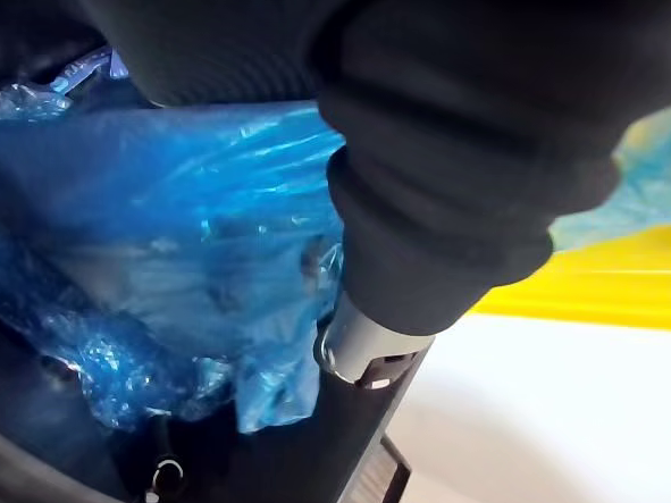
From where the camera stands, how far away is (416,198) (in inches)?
2.51

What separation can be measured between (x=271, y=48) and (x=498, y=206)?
0.05 m

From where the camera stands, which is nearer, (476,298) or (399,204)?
(399,204)

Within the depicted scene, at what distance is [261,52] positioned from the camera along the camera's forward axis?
70 mm

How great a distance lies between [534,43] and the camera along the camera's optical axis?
44 mm

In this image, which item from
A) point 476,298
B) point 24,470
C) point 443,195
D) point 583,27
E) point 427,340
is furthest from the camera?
point 24,470

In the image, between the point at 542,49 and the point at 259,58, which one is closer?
the point at 542,49

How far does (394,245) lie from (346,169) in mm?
19

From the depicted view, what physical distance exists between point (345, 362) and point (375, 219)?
0.257 feet

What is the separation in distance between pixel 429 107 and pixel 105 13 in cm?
6.6

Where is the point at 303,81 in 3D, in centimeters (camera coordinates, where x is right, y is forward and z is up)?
(-0.7, 7.5, 3.6)

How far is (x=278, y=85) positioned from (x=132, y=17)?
3.0cm

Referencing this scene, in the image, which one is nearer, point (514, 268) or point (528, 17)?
point (528, 17)

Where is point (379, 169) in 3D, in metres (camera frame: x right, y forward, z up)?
(0.008, 0.065, 0.015)

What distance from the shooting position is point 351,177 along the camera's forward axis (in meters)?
0.07

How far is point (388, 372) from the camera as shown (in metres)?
0.14

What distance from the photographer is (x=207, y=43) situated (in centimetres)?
7.3

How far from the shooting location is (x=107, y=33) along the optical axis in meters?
0.08

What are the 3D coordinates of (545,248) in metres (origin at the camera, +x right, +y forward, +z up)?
(0.048, 0.078, 0.001)

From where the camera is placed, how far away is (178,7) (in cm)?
6.8

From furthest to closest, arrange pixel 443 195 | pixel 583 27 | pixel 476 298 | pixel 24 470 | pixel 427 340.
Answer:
pixel 24 470 → pixel 427 340 → pixel 476 298 → pixel 443 195 → pixel 583 27

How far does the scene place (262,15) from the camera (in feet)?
0.21
